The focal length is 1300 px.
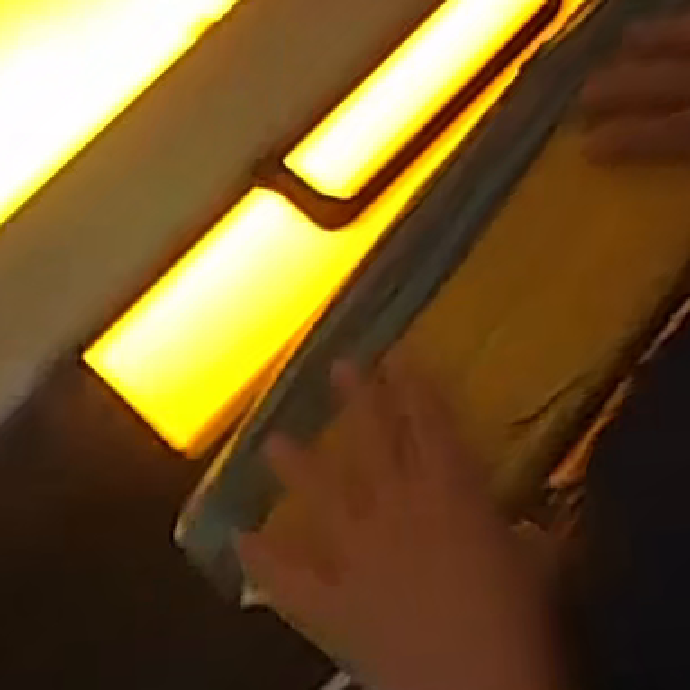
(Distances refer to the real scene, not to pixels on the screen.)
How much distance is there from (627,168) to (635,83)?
0.136 ft

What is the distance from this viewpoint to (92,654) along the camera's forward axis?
3.062 ft

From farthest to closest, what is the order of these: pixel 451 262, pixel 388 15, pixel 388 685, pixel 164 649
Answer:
pixel 164 649 → pixel 388 15 → pixel 451 262 → pixel 388 685

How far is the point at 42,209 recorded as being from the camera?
626 millimetres

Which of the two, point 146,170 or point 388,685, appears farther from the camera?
point 146,170

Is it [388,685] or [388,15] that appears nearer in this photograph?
[388,685]

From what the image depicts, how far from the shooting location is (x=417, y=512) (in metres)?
0.569

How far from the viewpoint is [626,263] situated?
0.583 meters

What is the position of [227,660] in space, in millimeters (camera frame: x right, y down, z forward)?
(-86, 228, 960)

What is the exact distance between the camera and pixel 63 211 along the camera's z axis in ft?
2.066

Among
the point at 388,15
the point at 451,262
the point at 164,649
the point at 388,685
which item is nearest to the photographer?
the point at 388,685

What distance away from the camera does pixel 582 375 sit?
57.4 cm

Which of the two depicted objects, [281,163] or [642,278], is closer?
[642,278]

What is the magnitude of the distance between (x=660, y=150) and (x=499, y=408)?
0.138 metres

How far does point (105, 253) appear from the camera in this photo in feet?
2.105

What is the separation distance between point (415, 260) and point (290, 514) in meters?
0.132

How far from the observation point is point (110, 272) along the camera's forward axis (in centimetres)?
64.6

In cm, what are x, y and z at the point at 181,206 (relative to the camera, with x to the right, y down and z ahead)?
(-8.4, -7.1, 65.7)

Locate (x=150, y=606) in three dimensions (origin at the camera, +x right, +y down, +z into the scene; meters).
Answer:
(-0.142, 0.189, 0.954)

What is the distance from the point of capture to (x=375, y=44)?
684 millimetres

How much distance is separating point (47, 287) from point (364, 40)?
21.1 centimetres

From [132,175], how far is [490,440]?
0.729 feet

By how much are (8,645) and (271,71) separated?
47.3 cm
